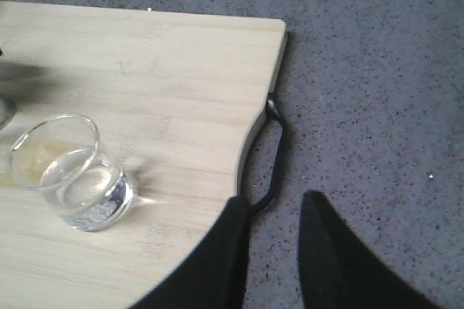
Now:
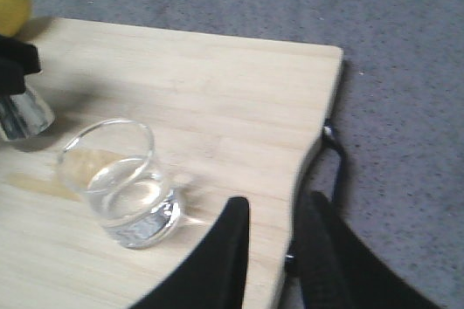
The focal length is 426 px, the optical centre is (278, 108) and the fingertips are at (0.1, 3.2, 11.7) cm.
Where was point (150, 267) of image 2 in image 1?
[108, 247]
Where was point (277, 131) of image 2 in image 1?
[223, 108]
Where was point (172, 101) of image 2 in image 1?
[120, 84]
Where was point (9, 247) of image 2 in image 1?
out of view
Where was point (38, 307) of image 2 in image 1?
[6, 293]
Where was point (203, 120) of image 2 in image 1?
[151, 102]
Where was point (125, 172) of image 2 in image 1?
[75, 164]
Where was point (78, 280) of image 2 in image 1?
[41, 265]
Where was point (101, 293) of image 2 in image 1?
[64, 275]
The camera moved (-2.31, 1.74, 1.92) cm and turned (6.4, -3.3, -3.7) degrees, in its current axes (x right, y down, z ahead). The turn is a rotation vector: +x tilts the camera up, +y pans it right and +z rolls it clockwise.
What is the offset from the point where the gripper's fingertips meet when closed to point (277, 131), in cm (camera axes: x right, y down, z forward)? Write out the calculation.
Match in image 1: (223, 108)
Lens distortion: small
Without the rotation = (223, 108) rotated by (-6.4, 3.3, 3.7) degrees = (246, 153)
Shift in x = 246 - 277 = -31 px
Pixels from centre = 246 - 278 = -32 px
Depth = (focal length · move right - pixels from centre · move ahead) / shift = (426 · (-2.31) - (-32) · 1.92) / (-31) = (-984.06 - (-61.44)) / (-31) = -922.62 / (-31) = 29.8 cm
Right of the camera = (x - centre x) · depth / focal length = (277 - 278) · 29.8 / 426 = -0.1 cm
Down from the camera = (y - centre y) · depth / focal length = (131 - 108) · 29.8 / 426 = 1.6 cm
Offset = (right, down, depth) - fingertips = (-0.1, 1.6, 29.8) - (0.1, 3.2, 11.7) = (-0.2, -1.6, 18.1) cm
Would closing now pinch that exact spot? no
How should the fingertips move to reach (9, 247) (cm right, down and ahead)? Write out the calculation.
Match in image 1: out of view, so can't triangulate
Depth by eye ≈ 24.9 cm
Right of the camera ≈ -15.6 cm
Down from the camera ≈ 8.0 cm
Offset = (right, down, depth) - fingertips = (-15.6, 8.0, 24.9) - (0.1, 3.2, 11.7) = (-15.7, 4.8, 13.2) cm
Would closing now pinch that exact spot? no
